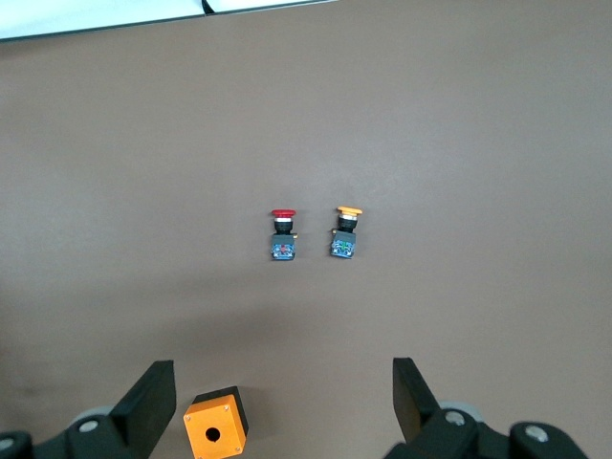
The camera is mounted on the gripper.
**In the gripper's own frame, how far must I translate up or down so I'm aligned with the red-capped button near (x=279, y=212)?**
Up: 4.0 centimetres.

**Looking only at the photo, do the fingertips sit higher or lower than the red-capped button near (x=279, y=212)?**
Lower.

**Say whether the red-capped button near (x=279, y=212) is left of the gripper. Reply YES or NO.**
YES.

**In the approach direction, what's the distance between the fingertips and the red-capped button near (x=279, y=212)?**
41.4 centimetres.

